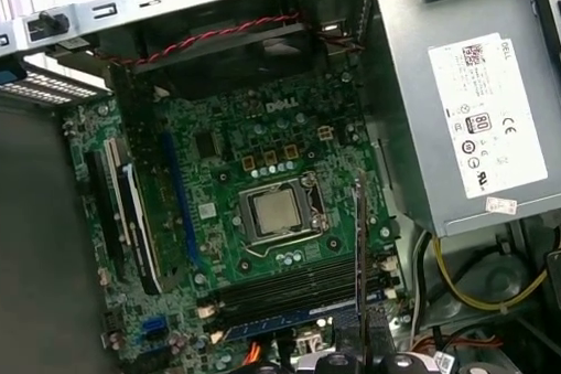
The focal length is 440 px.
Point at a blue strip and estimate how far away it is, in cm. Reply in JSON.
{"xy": [168, 142], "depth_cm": 35.4}
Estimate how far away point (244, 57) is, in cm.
25.6
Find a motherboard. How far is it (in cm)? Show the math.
Location: (219, 198)
Edge pixels: (92, 238), (380, 184)
Size in pixels = √((380 - 92)² + (238 - 184)²) = 293 px
Actual size ≈ 24.1 cm
Distance = focal length · actual size / size in pixels = 440 · 24.1 / 293 = 36.2 cm
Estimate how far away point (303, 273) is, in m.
0.352
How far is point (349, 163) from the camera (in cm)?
36.0
